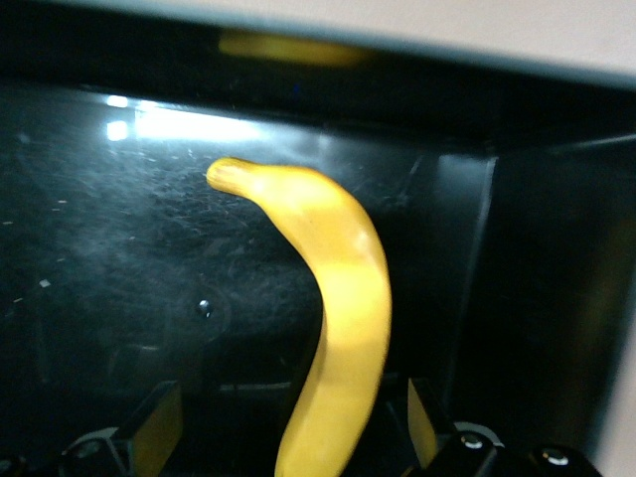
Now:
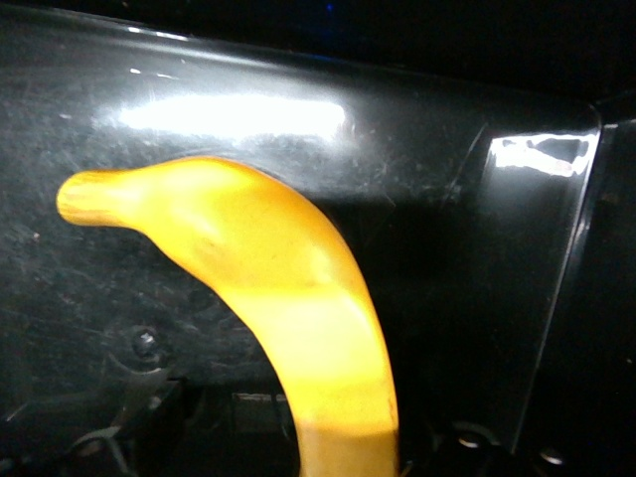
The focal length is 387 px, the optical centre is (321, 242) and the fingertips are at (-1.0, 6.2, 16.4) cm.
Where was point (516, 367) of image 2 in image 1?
[449, 311]
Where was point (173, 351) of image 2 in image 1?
[222, 312]
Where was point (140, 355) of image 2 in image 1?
[200, 315]
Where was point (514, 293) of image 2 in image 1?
[444, 263]
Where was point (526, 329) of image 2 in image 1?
[453, 286]
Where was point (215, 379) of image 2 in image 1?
[250, 330]
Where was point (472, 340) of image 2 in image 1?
[419, 295]
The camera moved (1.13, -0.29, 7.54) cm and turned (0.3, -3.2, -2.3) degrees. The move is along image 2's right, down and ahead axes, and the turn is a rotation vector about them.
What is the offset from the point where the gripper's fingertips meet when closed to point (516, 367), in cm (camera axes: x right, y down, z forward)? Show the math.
In image 1: (449, 311)
Lens distortion: small
Corrected for the turn = (449, 311) rotated by (-0.3, 3.2, 2.3) degrees = (471, 320)
Shift in y = 320 - 367 = -47 px
Pixels from centre = 320 - 242 = 78 px
Depth = (focal length * move down - pixels from centre * move ahead) / shift = (387 * (-0.29) - 78 * 7.54) / (-47) = (-112.23 - 588.12) / (-47) = -700.35 / (-47) = 14.9 cm
Right of the camera = (x - centre x) * depth / focal length = (516 - 321) * 14.9 / 387 = 7.5 cm
Down from the camera = (y - centre y) * depth / focal length = (367 - 242) * 14.9 / 387 = 4.8 cm
From the fingertips = (right, down, depth) - fingertips = (7.5, 4.8, 14.9) - (-1.0, 6.2, 16.4) = (8.5, -1.4, -1.5) cm
Between the fingers? no
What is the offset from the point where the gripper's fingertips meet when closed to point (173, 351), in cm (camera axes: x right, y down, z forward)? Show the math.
In image 1: (222, 312)
Lens distortion: small
Corrected for the turn = (222, 312) rotated by (-0.3, 3.2, 2.3) degrees = (242, 310)
Shift in x = 242 - 173 = 69 px
Pixels from centre = 242 - 321 = -79 px
Depth = (focal length * move right - pixels from centre * move ahead) / shift = (387 * 1.13 - (-79) * 7.54) / 69 = (437.31 - (-595.66)) / 69 = 1032.97 / 69 = 15.0 cm
Right of the camera = (x - centre x) * depth / focal length = (173 - 321) * 15.0 / 387 = -5.7 cm
Down from the camera = (y - centre y) * depth / focal length = (351 - 242) * 15.0 / 387 = 4.2 cm
From the fingertips = (right, down, depth) - fingertips = (-5.7, 4.2, 15.0) - (-1.0, 6.2, 16.4) = (-4.7, -2.0, -1.4) cm
Between the fingers? no
